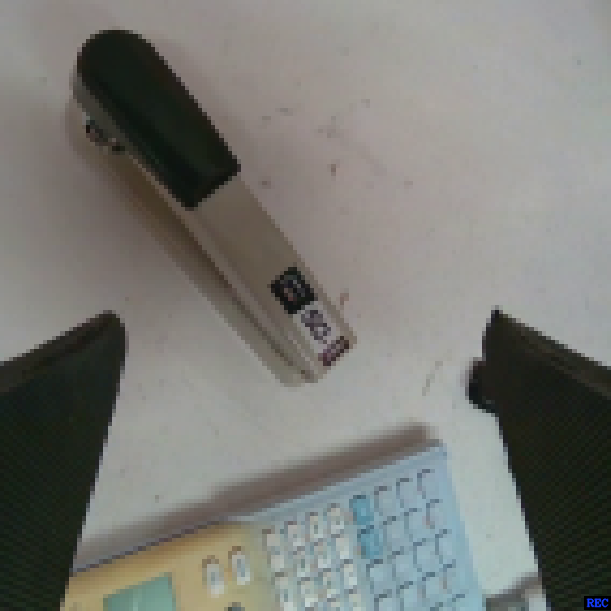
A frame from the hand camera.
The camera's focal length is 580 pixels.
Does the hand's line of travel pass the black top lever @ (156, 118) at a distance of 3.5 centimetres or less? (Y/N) N
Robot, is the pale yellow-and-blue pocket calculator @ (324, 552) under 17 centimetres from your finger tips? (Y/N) Y
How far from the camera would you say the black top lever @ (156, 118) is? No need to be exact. approx. 19 centimetres
